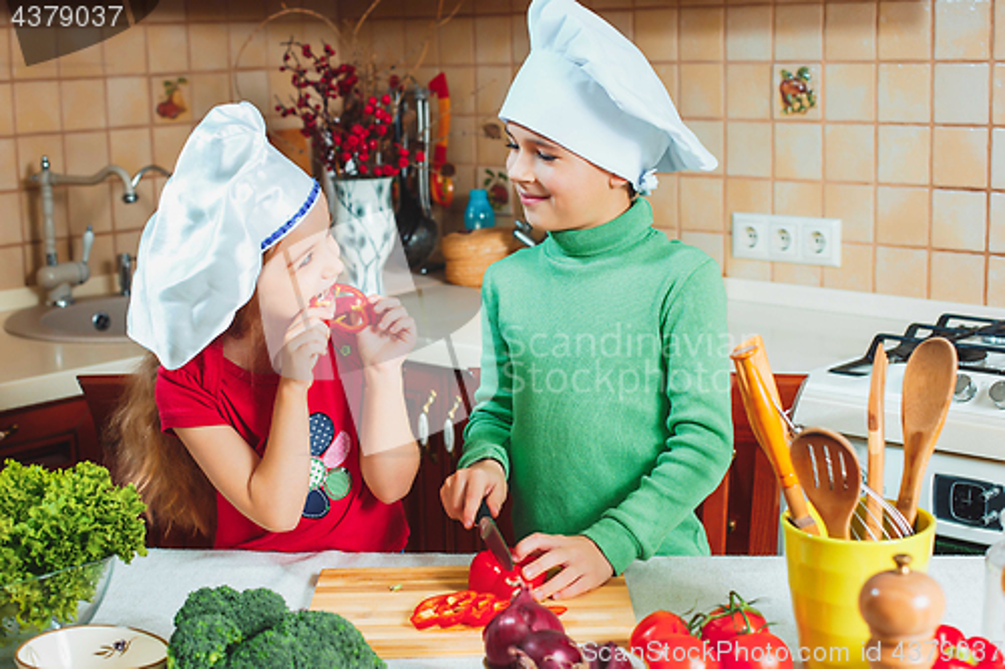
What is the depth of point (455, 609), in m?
0.81
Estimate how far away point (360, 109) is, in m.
2.02
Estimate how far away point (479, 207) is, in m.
2.19
